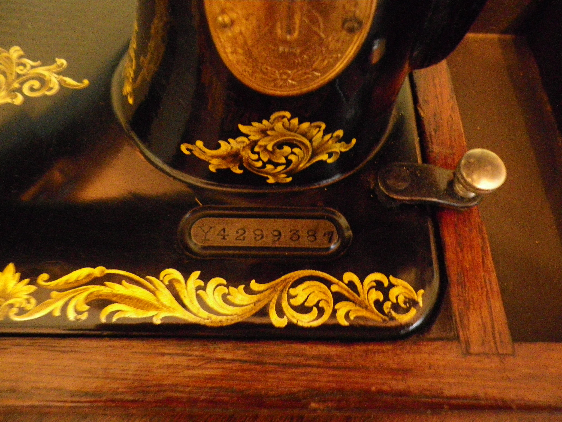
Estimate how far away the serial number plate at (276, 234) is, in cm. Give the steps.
Endpoints: (178, 231), (352, 232)
Actual span ≈ 5.0 cm
Apparent span = √((352 - 178)² + (232 - 231)²) = 174 px
Focal length ≈ 450 px
Distance from the camera = focal length · actual span / apparent span = 450 · 5.0 / 174 = 12.9 cm
